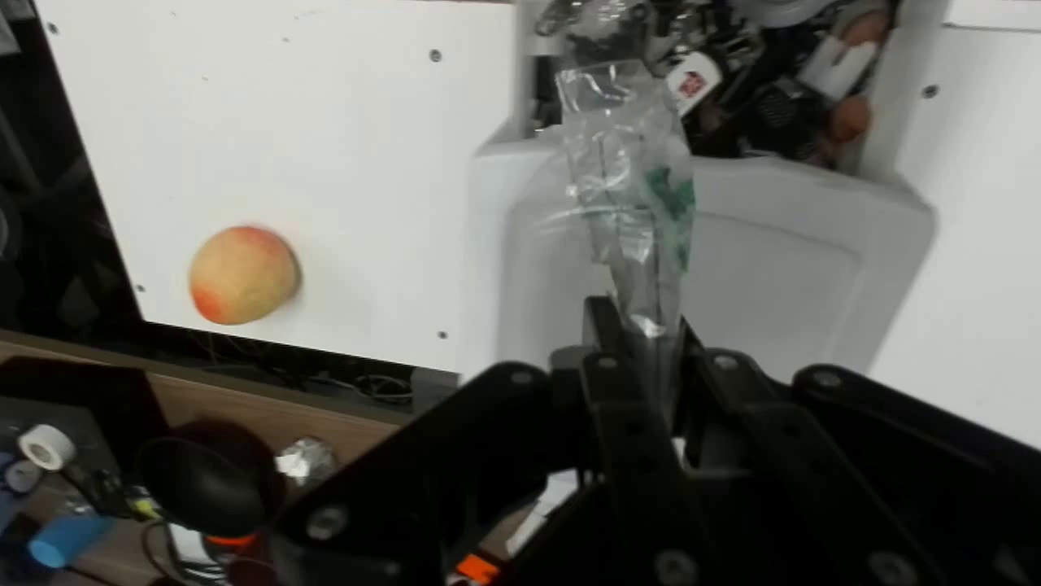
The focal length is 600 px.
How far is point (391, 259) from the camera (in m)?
0.475
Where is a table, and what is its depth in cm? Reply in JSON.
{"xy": [350, 137], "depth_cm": 43.0}
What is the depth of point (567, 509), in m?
0.089
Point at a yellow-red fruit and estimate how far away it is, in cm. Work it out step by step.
Location: (244, 275)
Edges: (189, 287), (298, 260)
Size in the image = sqrt((298 - 189)^2 + (287 - 260)^2) = 112 px
Real size: about 8.2 cm
Depth = focal length * real size / size in the image = 600 * 8.2 / 112 = 43.9 cm
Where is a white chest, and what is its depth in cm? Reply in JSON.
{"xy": [781, 282], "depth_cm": 23.6}
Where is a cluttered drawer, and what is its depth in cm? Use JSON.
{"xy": [891, 107], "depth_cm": 34.8}
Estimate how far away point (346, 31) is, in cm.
39.4
